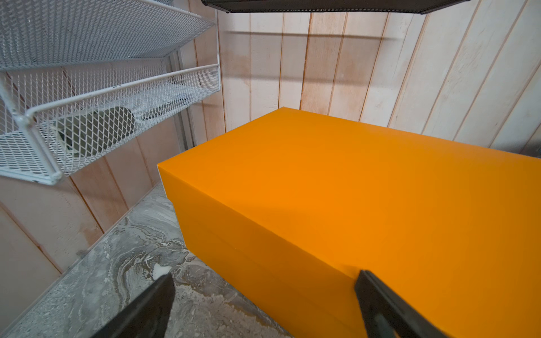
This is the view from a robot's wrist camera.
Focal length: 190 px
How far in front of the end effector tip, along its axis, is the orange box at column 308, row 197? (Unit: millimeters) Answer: The orange box at column 308, row 197 lies ahead of the gripper tips, along the gripper axis, by 55 mm.
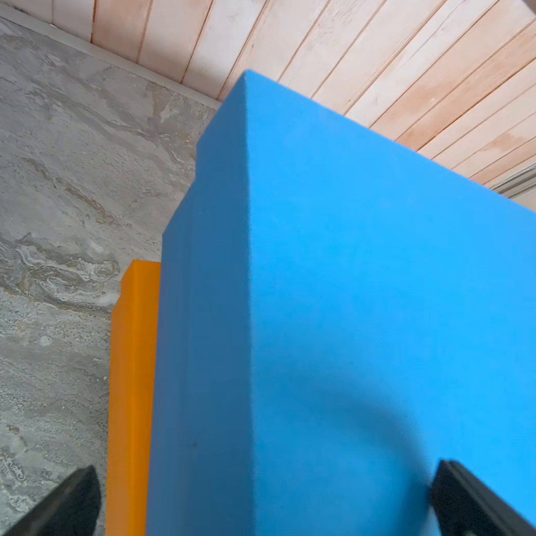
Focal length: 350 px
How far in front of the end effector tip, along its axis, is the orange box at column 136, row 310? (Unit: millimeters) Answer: The orange box at column 136, row 310 lies ahead of the gripper tips, along the gripper axis, by 100 mm.
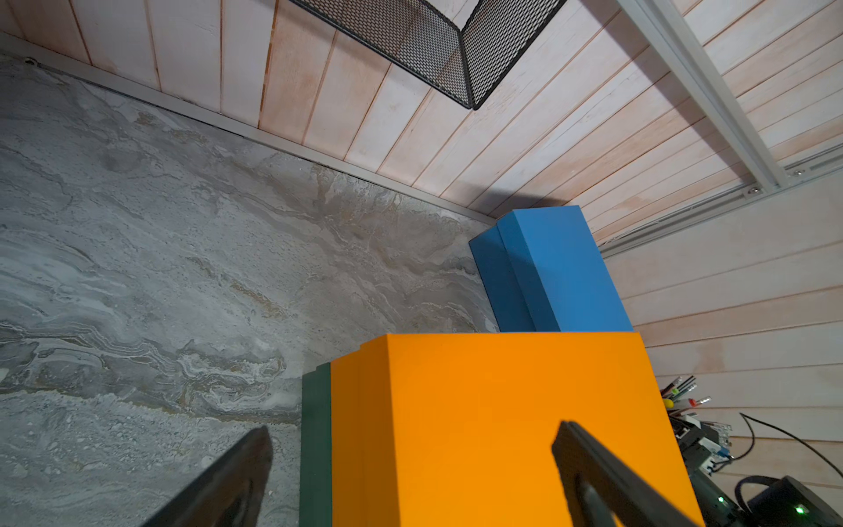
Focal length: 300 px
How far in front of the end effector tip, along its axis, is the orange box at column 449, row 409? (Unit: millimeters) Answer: The orange box at column 449, row 409 lies ahead of the gripper tips, along the gripper axis, by 61 mm.
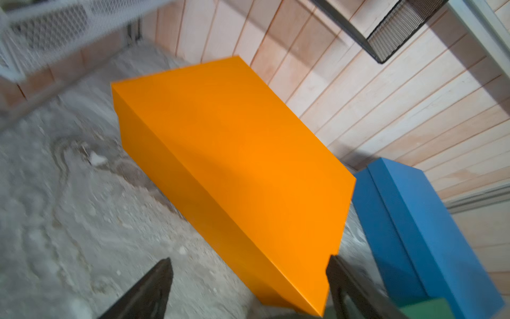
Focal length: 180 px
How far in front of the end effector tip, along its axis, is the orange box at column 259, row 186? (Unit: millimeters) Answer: The orange box at column 259, row 186 lies ahead of the gripper tips, along the gripper axis, by 124 mm.
